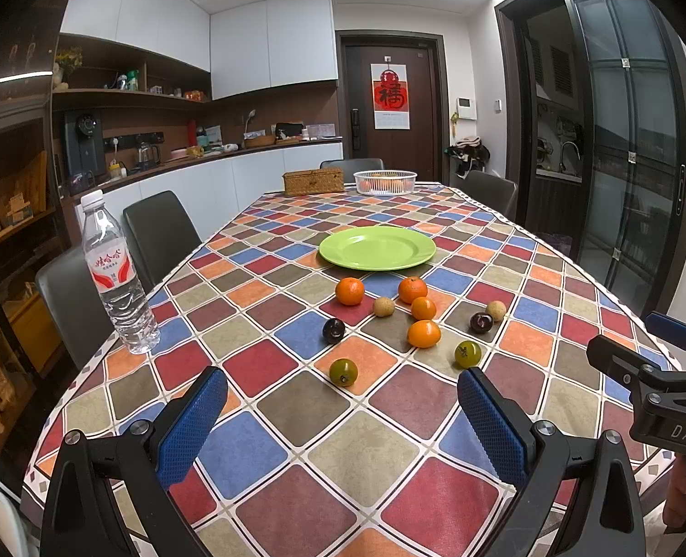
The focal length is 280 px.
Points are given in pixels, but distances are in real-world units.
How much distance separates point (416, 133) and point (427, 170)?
0.377 meters

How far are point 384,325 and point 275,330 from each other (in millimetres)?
136

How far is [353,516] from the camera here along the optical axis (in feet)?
0.463

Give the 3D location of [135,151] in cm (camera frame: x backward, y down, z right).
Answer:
(-126.5, -80.9, -129.1)

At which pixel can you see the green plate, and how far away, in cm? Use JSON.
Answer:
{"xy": [377, 248], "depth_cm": 54.4}

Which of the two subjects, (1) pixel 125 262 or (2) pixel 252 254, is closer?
(1) pixel 125 262

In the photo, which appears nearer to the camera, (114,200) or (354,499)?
(354,499)

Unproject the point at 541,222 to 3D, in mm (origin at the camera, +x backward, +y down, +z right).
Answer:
(-1907, -487, 1677)

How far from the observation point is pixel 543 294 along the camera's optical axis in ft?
1.212

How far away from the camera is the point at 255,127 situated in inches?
82.19

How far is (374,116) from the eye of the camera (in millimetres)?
2247

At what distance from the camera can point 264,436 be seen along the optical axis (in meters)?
0.205

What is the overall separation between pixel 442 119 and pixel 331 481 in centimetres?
267.3

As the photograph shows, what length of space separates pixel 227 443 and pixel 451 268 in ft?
1.382

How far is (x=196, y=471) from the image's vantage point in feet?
0.549

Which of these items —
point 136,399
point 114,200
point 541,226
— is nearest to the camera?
point 136,399

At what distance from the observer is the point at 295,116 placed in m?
2.072

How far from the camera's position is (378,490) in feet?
0.521
